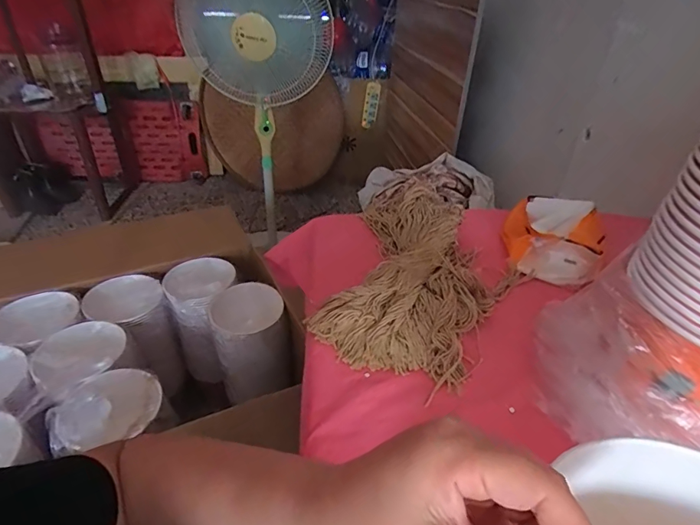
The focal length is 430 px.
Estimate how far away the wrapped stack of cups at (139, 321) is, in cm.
103.4
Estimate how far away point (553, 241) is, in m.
0.559
